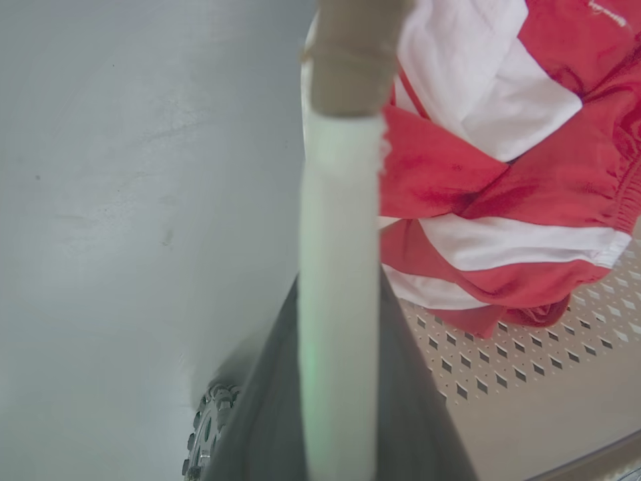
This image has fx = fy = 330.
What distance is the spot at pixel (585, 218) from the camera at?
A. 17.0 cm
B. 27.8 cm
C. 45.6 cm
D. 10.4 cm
A.
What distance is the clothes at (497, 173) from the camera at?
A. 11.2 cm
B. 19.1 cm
B.
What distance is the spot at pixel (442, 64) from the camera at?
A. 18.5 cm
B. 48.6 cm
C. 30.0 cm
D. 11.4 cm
A.
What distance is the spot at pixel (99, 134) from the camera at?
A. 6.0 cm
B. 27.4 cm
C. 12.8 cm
B.
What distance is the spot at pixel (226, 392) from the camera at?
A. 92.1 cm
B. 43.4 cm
B.
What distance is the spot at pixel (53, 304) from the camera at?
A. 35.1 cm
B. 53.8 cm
A.
